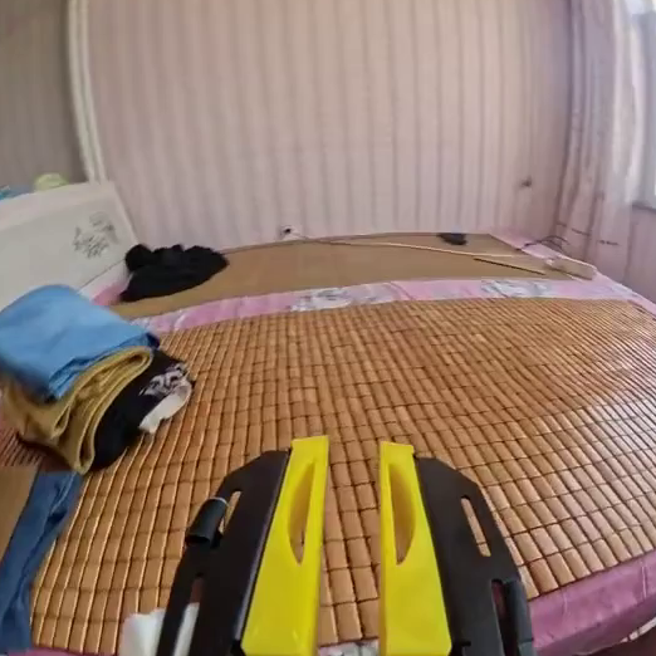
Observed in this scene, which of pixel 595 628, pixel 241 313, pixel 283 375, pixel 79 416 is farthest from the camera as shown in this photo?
pixel 241 313

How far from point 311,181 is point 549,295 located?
154.0 cm

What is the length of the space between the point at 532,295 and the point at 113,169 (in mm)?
2448

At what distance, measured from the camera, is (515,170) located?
2243 millimetres

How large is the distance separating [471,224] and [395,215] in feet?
1.818

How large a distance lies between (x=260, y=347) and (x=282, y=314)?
0.223 m

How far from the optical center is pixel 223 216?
2.244m

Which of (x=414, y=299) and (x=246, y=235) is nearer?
(x=414, y=299)

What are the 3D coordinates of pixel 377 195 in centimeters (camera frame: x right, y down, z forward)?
(30.0, -86.6, 226.7)

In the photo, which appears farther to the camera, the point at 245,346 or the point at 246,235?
the point at 246,235

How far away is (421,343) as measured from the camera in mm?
913

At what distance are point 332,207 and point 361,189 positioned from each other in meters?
0.216

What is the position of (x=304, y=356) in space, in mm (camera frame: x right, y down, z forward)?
(-58, 68, 888)

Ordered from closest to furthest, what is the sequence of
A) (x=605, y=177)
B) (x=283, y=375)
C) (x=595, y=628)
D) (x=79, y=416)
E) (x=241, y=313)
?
(x=595, y=628), (x=79, y=416), (x=283, y=375), (x=241, y=313), (x=605, y=177)

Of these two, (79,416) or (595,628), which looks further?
(79,416)

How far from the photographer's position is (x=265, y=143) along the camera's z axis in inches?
82.04

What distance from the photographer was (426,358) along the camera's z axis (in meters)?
0.836

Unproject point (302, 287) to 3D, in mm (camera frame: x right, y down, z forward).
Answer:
(-102, -165, 1439)

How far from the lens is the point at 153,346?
74.2 cm

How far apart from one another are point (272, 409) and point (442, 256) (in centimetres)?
138.8

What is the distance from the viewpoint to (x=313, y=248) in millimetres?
2098

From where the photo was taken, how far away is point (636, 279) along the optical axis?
179.9 cm

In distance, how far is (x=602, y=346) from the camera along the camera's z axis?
88.5 cm
